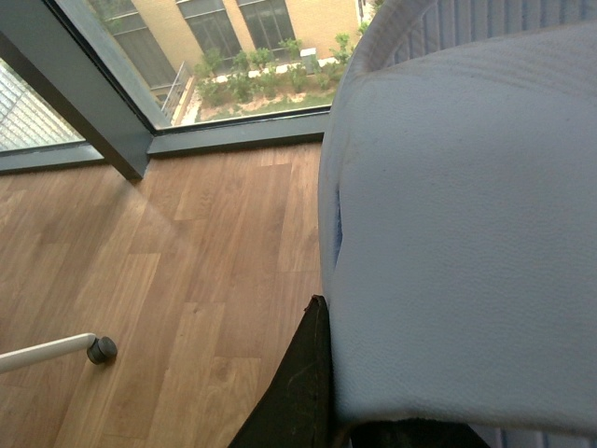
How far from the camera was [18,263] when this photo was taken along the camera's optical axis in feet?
3.557

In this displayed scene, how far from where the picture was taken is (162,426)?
0.709m

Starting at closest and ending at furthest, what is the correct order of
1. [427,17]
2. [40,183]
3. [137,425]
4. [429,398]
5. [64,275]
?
[429,398] < [427,17] < [137,425] < [64,275] < [40,183]

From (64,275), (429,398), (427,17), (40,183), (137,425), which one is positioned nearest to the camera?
(429,398)

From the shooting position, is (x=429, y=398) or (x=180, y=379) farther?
(x=180, y=379)

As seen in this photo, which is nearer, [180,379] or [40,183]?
[180,379]

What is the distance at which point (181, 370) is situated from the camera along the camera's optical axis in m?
0.763

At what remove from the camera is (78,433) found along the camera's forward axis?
749 millimetres

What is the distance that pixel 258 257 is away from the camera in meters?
0.866

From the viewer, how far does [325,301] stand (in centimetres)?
7.3

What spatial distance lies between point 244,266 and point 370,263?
31.72 inches

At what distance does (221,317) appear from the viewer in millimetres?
805

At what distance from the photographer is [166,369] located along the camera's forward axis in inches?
30.48

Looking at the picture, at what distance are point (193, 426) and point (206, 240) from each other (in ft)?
1.379

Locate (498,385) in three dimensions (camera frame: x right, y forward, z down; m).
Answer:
(0.032, 0.059, 0.025)

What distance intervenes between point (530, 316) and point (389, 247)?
25 mm

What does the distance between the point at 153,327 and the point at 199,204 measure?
342 millimetres

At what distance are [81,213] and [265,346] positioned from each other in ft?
2.521

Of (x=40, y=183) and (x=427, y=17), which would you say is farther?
(x=40, y=183)

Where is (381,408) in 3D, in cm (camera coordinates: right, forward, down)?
(1.4, 6.2, 3.0)

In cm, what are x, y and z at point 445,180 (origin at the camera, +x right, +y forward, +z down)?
(2.8, 7.2, -0.9)

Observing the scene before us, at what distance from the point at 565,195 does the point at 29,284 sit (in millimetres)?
1257

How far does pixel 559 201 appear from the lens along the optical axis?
0.065 m
